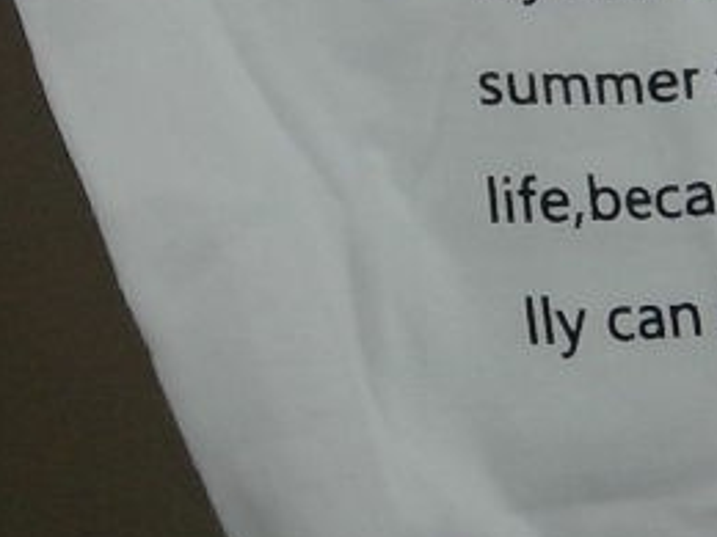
<question>What's the 3D distance the spot at pixel column 296, row 381 to the spot at pixel column 685, row 249? Answer in a sentence.</question>
<answer>I get 3.6 inches.</answer>
<question>Depth of the spot at pixel column 610, row 232 from the viewer? Tell me briefly.</question>
<answer>Roughly 9.5 inches from the viewpoint.</answer>
<question>What is the distance between the spot at pixel column 285, row 392 and the spot at pixel column 117, row 139, measured point to point? Answer in a sentence.</question>
<answer>My estimate is 2.0 inches.</answer>
<question>From the spot at pixel column 610, row 232, how far is the spot at pixel column 252, row 392? Tell me briefly.</question>
<answer>Looks like 3.3 inches.</answer>
